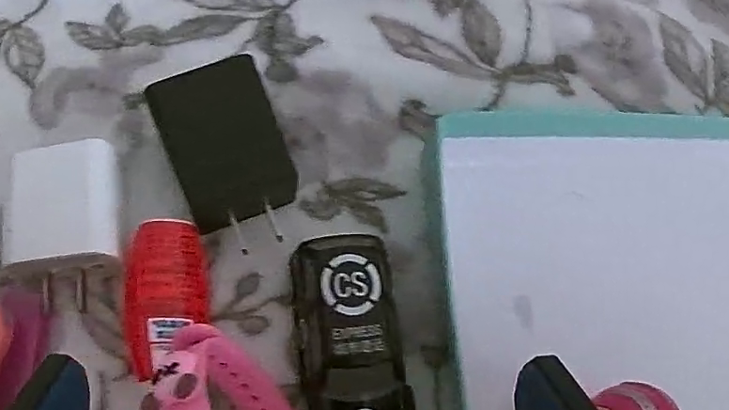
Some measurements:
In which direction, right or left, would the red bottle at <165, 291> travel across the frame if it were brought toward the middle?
Right.
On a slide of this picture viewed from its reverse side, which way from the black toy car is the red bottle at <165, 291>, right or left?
Right.
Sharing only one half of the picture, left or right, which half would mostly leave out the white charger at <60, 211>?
Right.
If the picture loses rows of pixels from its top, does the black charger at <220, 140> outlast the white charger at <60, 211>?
No.
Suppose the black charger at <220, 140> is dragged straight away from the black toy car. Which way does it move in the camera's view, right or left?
Left.
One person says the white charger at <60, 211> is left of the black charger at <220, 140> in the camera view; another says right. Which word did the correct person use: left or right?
Left.
